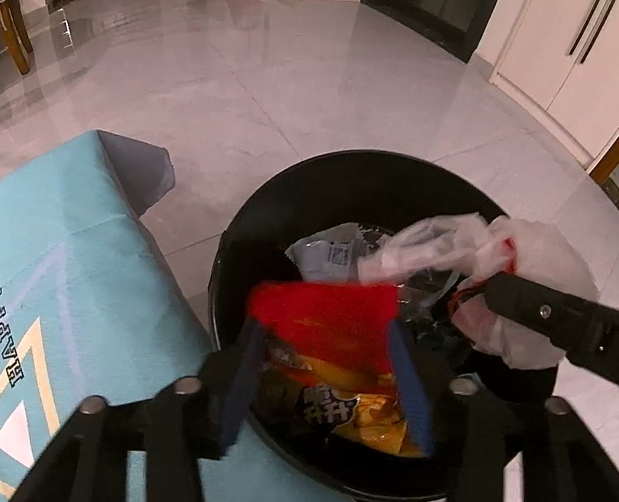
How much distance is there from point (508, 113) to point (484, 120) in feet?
0.789

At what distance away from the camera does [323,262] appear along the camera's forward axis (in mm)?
270

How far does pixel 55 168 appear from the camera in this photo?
0.219 meters

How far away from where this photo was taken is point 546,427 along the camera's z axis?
0.177 feet

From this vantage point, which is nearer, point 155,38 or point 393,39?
point 155,38

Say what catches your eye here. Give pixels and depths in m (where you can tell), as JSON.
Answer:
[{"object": "yellow snack bag", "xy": [337, 411], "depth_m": 0.170}, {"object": "black round bin", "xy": [337, 188], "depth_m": 0.236}, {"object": "teal cloth", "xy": [42, 274], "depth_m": 0.169}, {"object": "red wrapper", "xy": [320, 314]}]

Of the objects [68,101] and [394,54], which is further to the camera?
[394,54]

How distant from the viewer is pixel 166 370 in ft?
0.511

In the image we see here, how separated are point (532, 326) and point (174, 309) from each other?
18.2 cm

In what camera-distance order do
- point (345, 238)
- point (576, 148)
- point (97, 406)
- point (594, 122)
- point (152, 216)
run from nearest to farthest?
point (97, 406)
point (345, 238)
point (152, 216)
point (594, 122)
point (576, 148)

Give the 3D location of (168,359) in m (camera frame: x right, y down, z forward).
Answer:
(-0.076, 0.058, 0.159)

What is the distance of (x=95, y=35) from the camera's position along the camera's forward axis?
1090mm

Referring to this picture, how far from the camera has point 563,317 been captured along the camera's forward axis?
0.291 ft

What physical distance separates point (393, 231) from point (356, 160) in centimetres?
7.7

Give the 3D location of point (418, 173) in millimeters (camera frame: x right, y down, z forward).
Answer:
(80, -57, 229)

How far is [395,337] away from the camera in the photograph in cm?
10.7

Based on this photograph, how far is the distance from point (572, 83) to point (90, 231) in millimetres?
1565

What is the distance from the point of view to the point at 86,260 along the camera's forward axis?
18.1 cm
